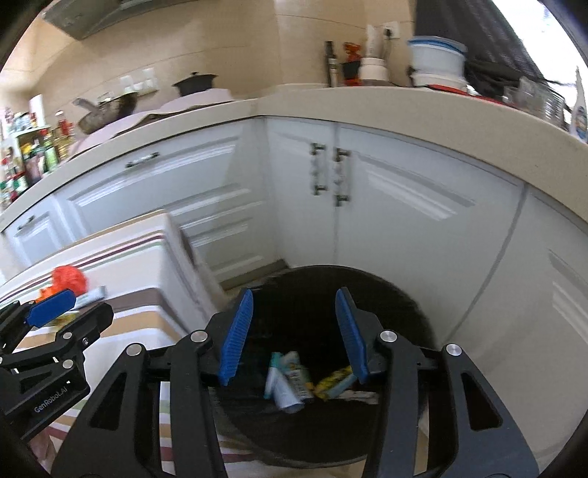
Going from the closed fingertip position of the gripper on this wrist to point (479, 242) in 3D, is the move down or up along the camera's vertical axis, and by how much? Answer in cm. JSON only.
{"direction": "up", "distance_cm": 3.0}

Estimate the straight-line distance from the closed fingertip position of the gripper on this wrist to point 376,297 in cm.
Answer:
21.3

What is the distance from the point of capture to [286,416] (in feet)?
0.855

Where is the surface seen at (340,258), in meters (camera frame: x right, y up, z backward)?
(0.110, -0.052, -0.547)

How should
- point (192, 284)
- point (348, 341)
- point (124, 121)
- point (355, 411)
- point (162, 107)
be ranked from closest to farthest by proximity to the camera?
point (348, 341) < point (355, 411) < point (192, 284) < point (124, 121) < point (162, 107)

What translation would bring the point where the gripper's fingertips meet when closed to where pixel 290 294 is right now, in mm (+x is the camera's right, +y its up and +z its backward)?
(-9, -49, -203)

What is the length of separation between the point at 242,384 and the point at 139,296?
17.9cm

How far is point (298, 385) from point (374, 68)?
36.63 inches

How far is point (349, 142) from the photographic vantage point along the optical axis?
37.4 centimetres

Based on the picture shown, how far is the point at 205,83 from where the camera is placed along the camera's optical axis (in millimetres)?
729

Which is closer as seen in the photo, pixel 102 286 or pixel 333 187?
pixel 102 286

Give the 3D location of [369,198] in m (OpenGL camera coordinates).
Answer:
(0.131, 0.069, -0.381)

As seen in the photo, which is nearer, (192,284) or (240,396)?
(240,396)

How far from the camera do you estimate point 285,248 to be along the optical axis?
3.063ft

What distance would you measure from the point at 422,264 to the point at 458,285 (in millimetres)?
70

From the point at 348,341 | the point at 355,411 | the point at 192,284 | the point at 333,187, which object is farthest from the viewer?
the point at 333,187

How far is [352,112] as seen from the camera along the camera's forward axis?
30.1 centimetres

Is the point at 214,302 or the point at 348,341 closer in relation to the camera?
the point at 348,341

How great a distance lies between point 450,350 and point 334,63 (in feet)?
3.094

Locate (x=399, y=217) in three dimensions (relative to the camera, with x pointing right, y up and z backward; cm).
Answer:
(16.4, 3.1, -33.0)

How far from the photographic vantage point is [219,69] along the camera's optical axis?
929mm

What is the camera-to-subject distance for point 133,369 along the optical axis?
0.172 ft

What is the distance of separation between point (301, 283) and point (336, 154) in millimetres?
231

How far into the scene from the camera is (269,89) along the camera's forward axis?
798mm

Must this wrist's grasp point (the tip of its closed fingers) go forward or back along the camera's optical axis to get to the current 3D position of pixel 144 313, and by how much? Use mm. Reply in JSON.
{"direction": "forward", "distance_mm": 59}

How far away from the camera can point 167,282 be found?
0.837 ft

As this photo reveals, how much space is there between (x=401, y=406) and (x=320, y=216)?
533mm
